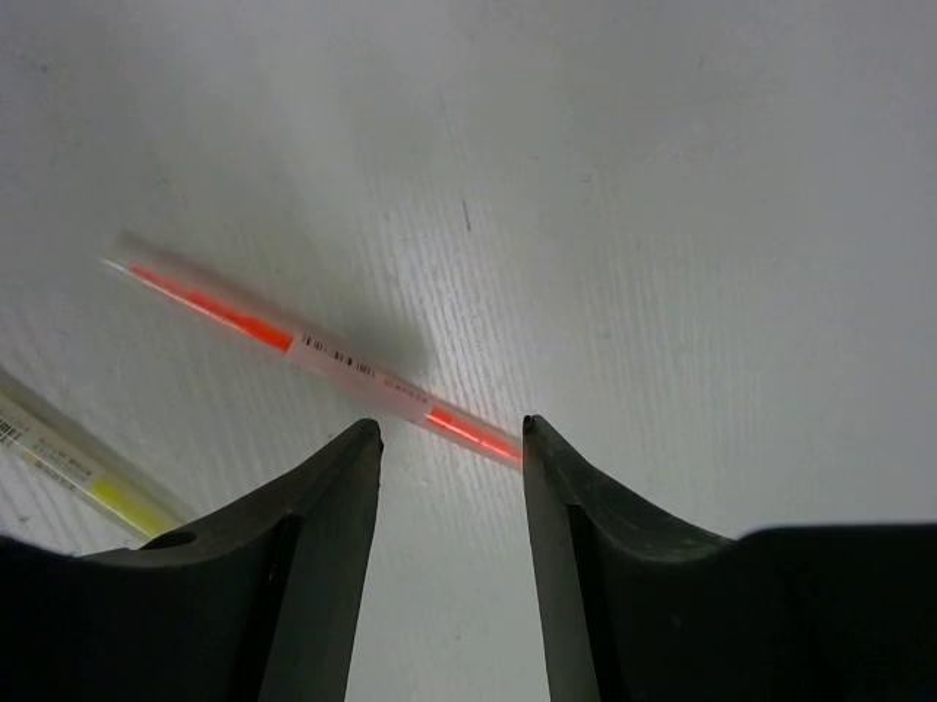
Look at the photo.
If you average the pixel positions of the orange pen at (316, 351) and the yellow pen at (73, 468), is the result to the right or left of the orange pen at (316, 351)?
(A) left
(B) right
(A)

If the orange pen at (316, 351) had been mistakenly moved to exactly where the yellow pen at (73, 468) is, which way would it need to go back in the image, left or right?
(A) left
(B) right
(B)

